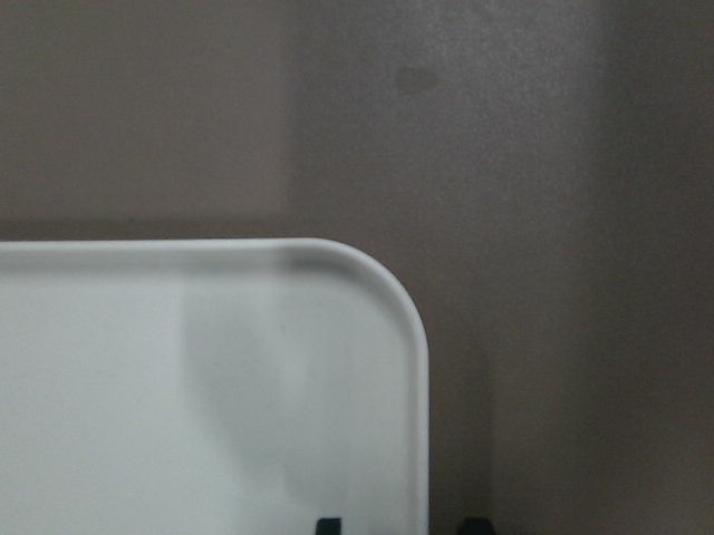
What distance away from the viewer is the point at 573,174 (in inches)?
6.08

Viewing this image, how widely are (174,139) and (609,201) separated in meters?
0.139

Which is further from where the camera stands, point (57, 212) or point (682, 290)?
point (57, 212)

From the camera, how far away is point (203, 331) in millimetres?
167

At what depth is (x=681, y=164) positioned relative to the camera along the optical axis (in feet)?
0.493

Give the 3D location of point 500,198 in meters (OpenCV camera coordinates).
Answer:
(0.043, -0.020, 0.157)

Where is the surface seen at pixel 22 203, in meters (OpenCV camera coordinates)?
(-0.117, -0.022, 0.180)

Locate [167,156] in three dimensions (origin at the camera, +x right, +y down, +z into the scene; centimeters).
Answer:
(-6.4, -3.7, 17.2)

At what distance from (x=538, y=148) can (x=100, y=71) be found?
147 millimetres

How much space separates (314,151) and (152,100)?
58mm

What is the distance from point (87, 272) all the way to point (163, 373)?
4.3 centimetres

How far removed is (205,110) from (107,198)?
0.045 meters

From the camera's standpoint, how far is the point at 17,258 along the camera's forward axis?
172mm

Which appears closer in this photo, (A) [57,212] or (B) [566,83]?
(B) [566,83]

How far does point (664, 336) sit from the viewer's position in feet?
0.495

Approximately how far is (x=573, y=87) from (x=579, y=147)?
0.018 meters

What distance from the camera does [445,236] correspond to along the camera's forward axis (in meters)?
0.160

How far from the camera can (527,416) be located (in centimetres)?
15.7

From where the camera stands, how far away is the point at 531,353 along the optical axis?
0.513 feet

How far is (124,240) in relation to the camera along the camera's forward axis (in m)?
0.174

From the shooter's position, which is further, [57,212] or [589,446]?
[57,212]
